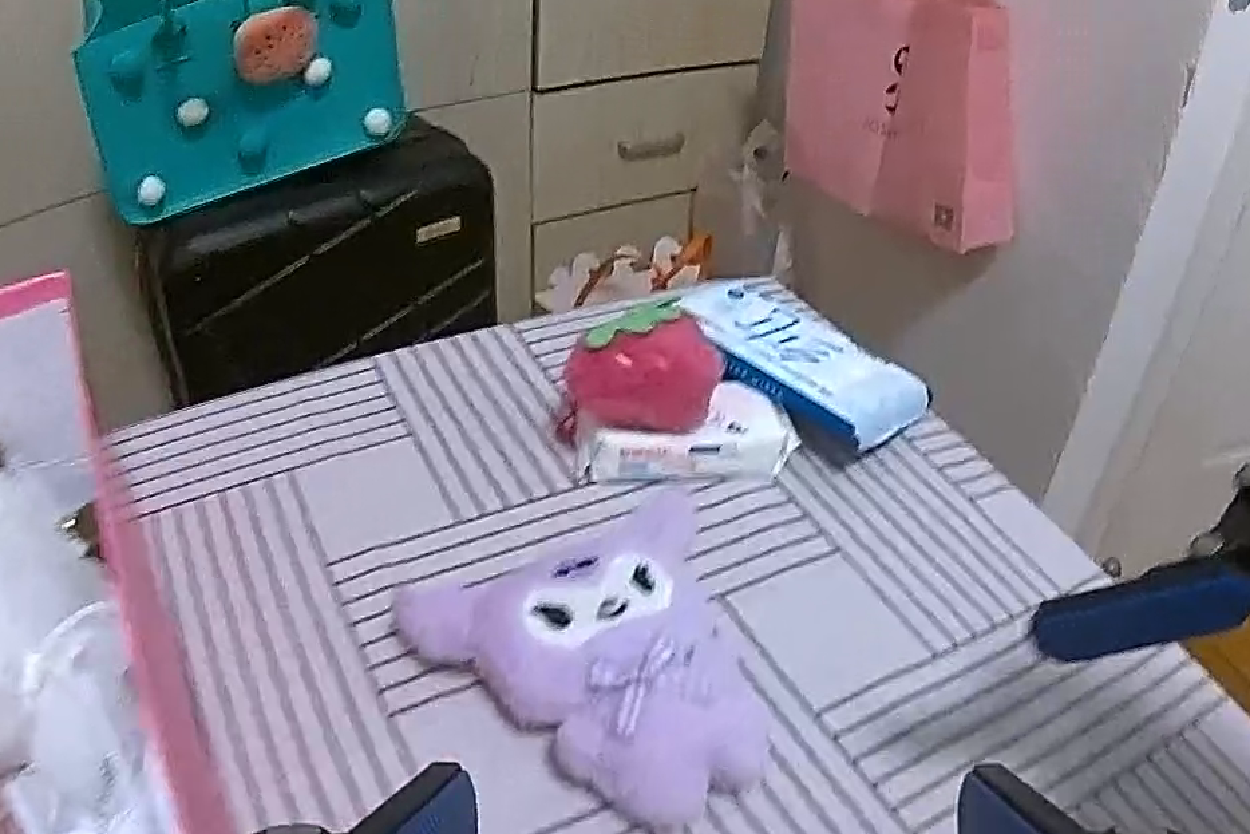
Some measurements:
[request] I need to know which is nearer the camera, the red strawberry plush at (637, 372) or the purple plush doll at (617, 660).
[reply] purple plush doll
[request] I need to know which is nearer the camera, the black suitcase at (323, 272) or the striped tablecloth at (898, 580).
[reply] striped tablecloth
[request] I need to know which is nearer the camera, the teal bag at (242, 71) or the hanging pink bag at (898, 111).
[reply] teal bag
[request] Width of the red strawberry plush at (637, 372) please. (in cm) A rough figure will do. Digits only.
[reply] 6
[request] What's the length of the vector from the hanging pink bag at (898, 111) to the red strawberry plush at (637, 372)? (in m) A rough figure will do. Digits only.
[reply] 0.74
